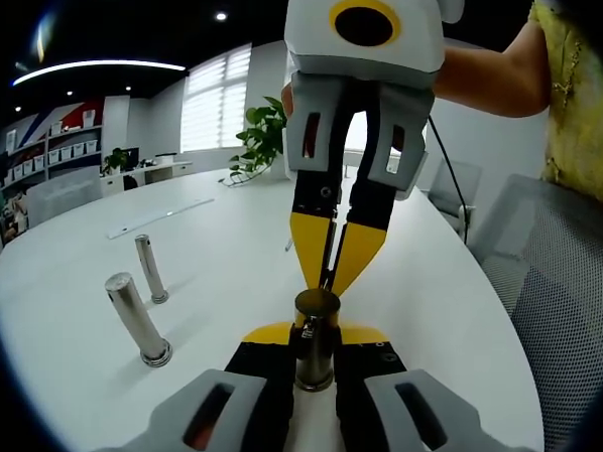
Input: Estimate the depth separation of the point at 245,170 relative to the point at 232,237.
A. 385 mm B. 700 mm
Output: A.
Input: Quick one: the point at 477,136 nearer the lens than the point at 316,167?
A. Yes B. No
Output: B.
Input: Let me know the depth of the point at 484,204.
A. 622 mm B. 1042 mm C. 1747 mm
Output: C.
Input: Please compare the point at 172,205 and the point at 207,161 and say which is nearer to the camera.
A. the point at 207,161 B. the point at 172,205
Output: B.
